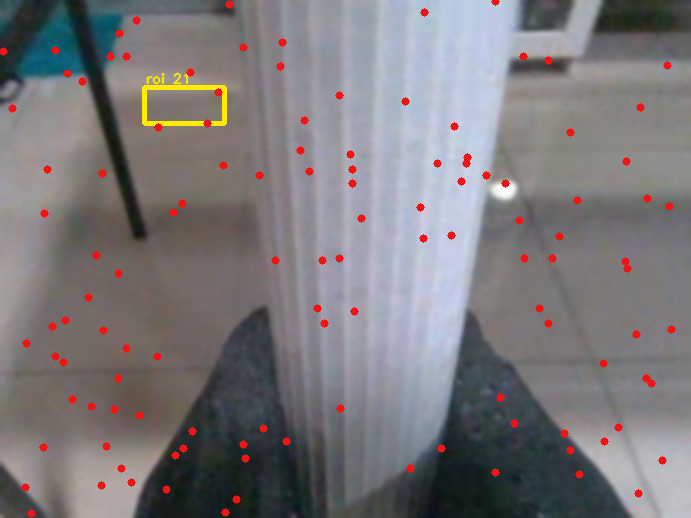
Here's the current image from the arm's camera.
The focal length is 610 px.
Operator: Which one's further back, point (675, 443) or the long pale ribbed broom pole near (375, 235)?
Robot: point (675, 443)
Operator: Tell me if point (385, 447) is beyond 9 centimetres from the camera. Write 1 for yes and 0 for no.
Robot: 0
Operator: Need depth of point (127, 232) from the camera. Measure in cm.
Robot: 109.4 centimetres
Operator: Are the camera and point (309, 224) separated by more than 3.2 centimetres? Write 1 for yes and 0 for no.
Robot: 1
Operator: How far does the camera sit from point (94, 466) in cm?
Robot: 78.3 centimetres
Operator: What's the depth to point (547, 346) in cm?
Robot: 94.6 centimetres
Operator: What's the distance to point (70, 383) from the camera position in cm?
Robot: 87.0 centimetres
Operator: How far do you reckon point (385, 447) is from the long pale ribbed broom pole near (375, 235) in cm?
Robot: 2.6 centimetres
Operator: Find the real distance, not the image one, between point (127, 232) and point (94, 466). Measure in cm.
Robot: 46.1 centimetres
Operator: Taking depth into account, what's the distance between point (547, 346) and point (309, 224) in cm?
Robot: 95.5 centimetres
